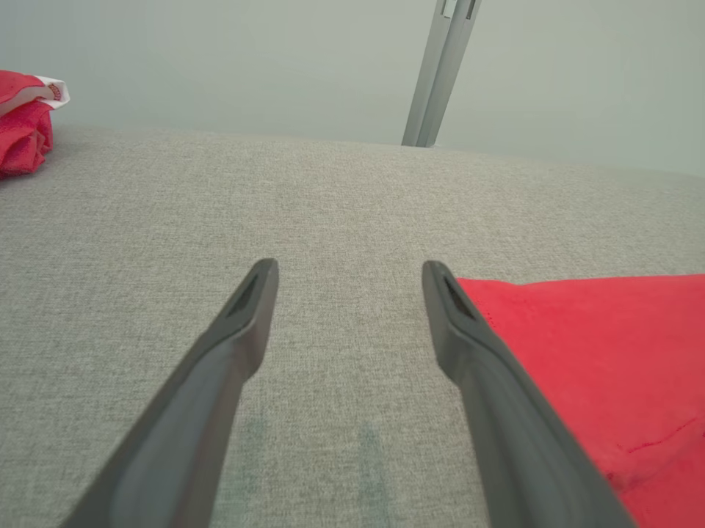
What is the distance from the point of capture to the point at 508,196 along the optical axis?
0.330m

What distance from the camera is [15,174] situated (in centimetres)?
24.5

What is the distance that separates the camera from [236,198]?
25.9 cm

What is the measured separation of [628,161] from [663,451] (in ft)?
2.920

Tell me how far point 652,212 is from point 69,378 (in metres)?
0.488

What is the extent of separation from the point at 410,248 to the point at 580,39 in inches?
25.85

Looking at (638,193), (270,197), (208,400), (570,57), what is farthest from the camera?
(570,57)

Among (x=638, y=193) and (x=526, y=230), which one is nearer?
(x=526, y=230)

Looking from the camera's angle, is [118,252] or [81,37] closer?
[118,252]

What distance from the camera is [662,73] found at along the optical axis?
68.3 cm

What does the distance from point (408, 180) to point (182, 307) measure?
22.3 cm

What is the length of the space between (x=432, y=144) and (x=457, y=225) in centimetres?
50.7

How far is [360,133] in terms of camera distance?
0.685 meters

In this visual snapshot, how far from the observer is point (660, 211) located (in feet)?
1.203

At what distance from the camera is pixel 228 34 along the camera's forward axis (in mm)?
542

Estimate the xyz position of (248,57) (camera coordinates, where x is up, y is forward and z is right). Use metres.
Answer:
(0.345, 0.569, -0.172)

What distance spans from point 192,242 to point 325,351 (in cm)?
11.1

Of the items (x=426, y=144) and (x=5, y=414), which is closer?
(x=5, y=414)

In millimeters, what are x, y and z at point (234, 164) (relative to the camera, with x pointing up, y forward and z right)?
(87, 301, -102)

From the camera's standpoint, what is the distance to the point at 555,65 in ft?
2.140

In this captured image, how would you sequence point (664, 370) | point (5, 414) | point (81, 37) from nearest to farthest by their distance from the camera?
point (5, 414)
point (664, 370)
point (81, 37)

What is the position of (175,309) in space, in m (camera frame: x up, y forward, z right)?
(-0.023, 0.182, -0.092)

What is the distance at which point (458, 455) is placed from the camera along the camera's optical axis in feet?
0.514
